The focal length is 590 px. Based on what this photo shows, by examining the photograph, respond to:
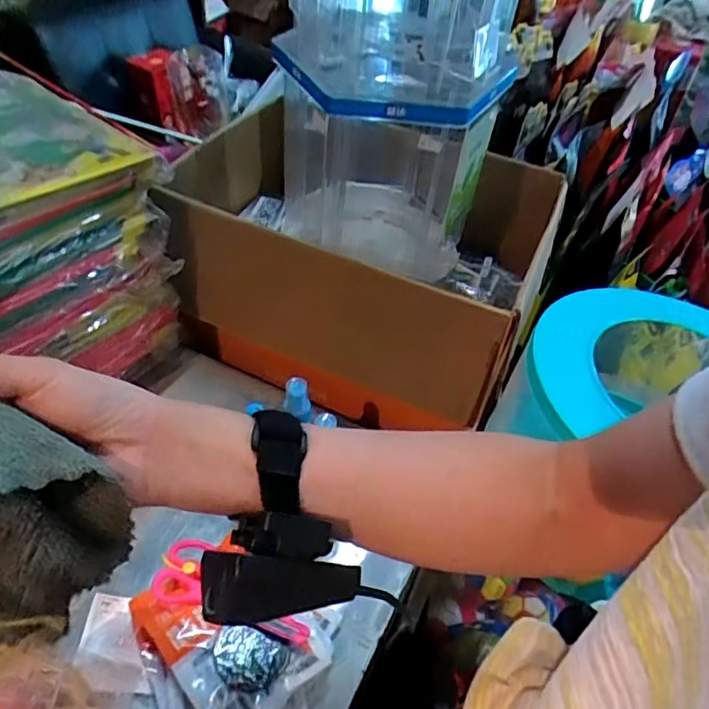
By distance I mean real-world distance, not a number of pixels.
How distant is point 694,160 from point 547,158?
0.647m

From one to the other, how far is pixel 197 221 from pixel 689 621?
48.7cm

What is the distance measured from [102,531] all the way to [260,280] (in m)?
0.334

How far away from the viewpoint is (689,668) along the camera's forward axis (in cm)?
21.3

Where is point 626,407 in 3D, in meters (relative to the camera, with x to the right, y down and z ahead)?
(0.334, 0.065, 0.727)

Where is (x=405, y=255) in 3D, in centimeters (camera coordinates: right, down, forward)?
(6.4, -12.4, 73.8)

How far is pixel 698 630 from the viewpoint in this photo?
8.49 inches

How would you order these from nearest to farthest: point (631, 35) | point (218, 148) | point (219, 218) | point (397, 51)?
point (397, 51) < point (219, 218) < point (218, 148) < point (631, 35)

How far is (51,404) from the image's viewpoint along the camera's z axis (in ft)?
0.838

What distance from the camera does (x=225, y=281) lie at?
0.582 meters

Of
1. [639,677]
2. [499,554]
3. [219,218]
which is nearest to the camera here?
[639,677]

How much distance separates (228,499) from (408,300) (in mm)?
285

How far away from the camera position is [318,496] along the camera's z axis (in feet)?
0.933

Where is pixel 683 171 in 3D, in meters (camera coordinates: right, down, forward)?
(0.677, -0.376, 1.214)

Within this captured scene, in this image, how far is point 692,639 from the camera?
0.217 meters

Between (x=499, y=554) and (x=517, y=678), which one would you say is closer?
(x=499, y=554)

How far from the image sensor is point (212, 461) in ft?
0.913

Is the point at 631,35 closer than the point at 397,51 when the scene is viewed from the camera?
No

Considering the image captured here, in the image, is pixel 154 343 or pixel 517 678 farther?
pixel 154 343

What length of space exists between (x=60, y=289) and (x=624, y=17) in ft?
3.568

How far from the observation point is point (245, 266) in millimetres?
563

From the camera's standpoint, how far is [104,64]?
1.663m

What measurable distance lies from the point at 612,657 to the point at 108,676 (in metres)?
0.352
